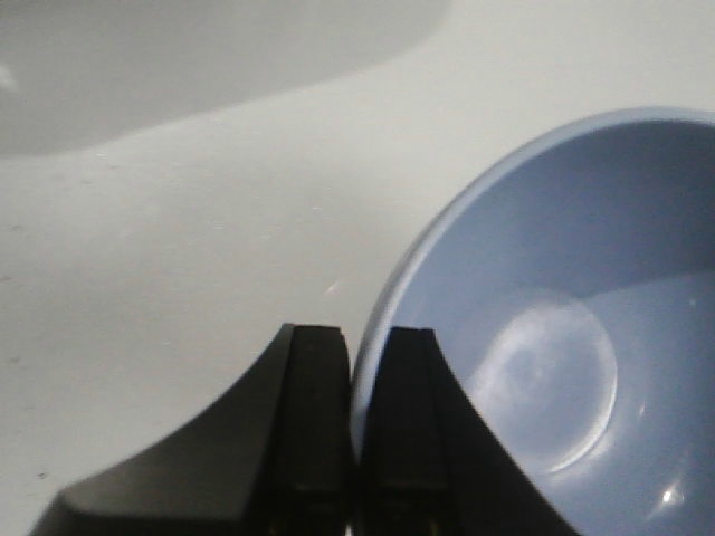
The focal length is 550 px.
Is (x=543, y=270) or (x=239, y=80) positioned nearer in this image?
(x=543, y=270)

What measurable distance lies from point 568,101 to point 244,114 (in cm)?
17.2

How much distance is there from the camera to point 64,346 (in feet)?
0.81

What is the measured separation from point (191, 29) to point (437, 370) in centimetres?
23.9

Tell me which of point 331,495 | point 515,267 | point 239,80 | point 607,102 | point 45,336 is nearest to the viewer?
point 331,495

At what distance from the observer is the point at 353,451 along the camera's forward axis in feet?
0.29

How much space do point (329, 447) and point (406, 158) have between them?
217 millimetres

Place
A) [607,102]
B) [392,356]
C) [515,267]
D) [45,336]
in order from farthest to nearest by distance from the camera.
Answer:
1. [607,102]
2. [45,336]
3. [515,267]
4. [392,356]

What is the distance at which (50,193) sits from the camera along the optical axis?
255 mm

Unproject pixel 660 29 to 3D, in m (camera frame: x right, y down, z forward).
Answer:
(0.170, -0.120, 0.311)

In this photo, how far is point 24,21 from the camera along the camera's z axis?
0.27 m

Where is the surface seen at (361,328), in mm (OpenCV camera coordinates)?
(1, 42, 266)

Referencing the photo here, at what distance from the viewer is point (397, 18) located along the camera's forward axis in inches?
11.48

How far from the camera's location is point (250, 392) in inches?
3.46

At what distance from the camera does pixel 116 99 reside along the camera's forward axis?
0.871 feet

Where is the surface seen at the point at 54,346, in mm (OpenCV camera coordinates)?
(-136, 46, 246)

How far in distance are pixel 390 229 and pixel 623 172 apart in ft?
0.48

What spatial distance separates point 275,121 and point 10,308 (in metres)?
0.15

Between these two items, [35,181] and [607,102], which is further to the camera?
[607,102]

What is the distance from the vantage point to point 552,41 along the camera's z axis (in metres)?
0.30

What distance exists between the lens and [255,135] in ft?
0.89

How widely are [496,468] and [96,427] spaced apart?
222 mm

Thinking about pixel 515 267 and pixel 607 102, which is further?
pixel 607 102
